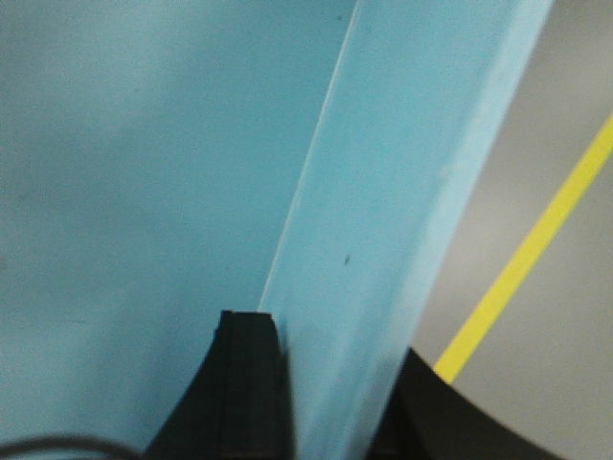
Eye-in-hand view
Question: Nearer to camera: the spot at (359, 316), or the spot at (377, 84)? Answer in JSON.
Answer: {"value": "spot at (359, 316)"}

Question: I'd like the distance from the camera to the spot at (161, 152). Give it in cm. Answer in JSON.
Answer: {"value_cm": 16.5}

Question: What's the distance from my viewpoint to the spot at (283, 138) in cm? Answer in JSON.
Answer: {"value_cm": 17.4}

Question: how far between the spot at (283, 138) and the spot at (161, 152)
Give it in cm. Answer in JSON.
Answer: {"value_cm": 4.3}

Question: What's the distance to the spot at (261, 298) from the camera position in cm? Answer in JSON.
Answer: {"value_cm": 18.1}

